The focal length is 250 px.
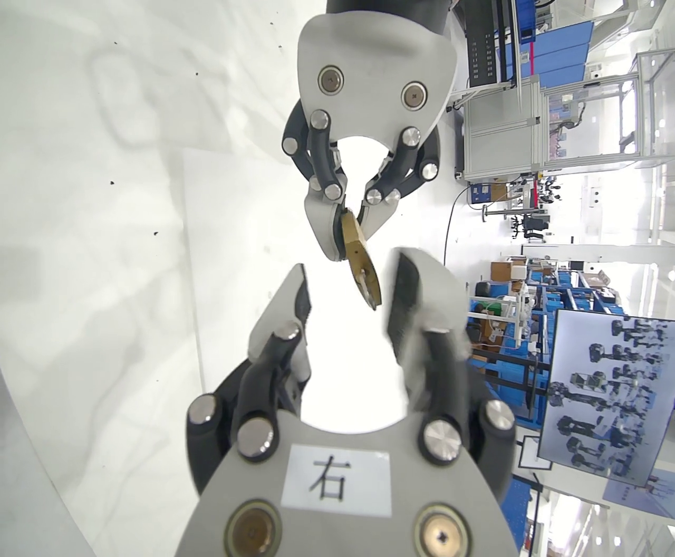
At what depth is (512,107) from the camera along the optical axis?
2.444 m

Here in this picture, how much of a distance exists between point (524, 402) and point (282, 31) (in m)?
3.513

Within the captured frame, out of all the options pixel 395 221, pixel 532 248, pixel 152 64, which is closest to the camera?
pixel 152 64

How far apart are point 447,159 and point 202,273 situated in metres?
3.007

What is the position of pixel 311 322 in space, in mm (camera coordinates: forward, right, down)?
(328, -38, 75)

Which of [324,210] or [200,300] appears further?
[200,300]

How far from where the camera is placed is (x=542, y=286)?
469.5cm

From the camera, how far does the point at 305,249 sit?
0.314 meters

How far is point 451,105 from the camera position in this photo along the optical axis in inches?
104.46

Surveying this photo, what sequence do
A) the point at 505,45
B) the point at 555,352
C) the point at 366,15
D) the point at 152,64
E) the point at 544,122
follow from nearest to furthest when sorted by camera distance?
1. the point at 366,15
2. the point at 152,64
3. the point at 555,352
4. the point at 505,45
5. the point at 544,122

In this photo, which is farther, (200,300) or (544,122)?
(544,122)

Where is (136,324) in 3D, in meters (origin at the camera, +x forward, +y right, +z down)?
(0.191, -0.166, 0.048)

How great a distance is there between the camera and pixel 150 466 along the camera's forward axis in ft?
0.653

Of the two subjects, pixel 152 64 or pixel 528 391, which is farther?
pixel 528 391

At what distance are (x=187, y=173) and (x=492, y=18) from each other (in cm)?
313.6

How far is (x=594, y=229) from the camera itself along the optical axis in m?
5.272

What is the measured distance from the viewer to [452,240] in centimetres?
297.4

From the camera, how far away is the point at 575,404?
1851mm

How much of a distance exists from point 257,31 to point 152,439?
0.408 metres

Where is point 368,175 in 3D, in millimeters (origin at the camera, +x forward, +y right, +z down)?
(400, 44, -143)

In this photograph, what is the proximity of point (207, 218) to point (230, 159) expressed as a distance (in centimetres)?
6.3

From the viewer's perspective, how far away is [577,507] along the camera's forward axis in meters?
3.431

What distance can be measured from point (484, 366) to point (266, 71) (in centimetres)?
324.4
